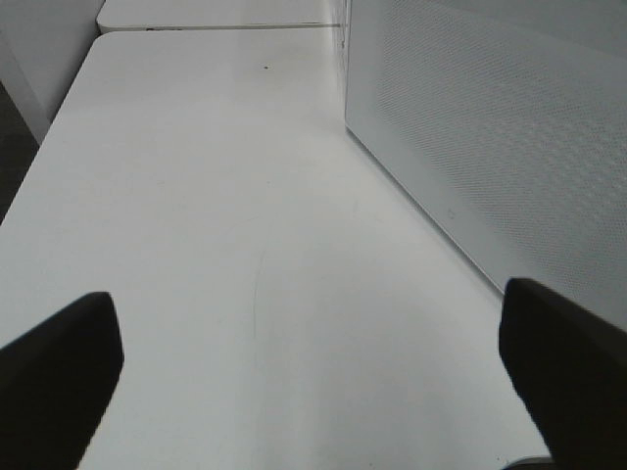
Looking at this photo, what's the depth of point 37,146? Give it in cm. No need to be exact. Don't use digits.

sixty centimetres

Which has the larger distance to the camera, point 19,131 or point 418,80?

point 19,131

Find the distance between point 599,98 and point 418,80. Give it in cm. No need to be exact. Don't use digits.

sixteen centimetres

